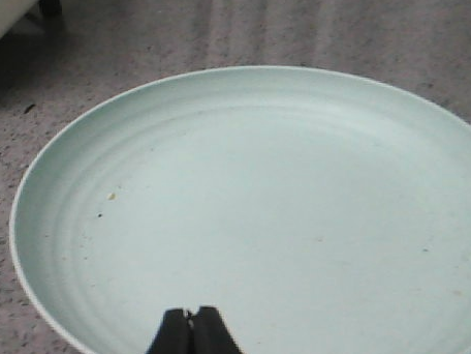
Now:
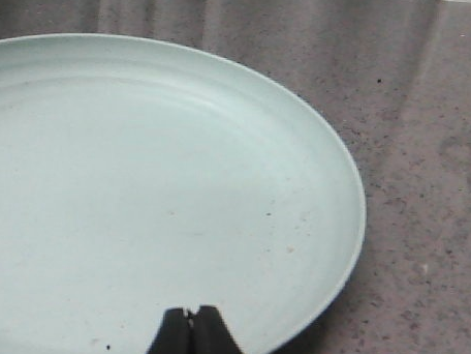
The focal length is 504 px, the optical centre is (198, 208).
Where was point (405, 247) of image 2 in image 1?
out of view
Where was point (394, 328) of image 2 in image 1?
out of view
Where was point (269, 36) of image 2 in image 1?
[395, 15]
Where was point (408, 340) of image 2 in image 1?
out of view
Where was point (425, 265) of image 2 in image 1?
out of view
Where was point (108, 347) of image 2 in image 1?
out of view
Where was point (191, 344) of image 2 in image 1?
on the gripper
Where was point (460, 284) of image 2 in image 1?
out of view
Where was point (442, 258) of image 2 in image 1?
out of view
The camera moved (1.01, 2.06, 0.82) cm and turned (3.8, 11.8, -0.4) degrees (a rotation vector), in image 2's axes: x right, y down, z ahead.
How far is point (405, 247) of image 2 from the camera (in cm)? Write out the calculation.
In image 1: out of view, so can't triangulate
Depth ≈ 21.4 cm
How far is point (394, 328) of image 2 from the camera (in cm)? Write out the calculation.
In image 1: out of view, so can't triangulate
Depth ≈ 17.9 cm
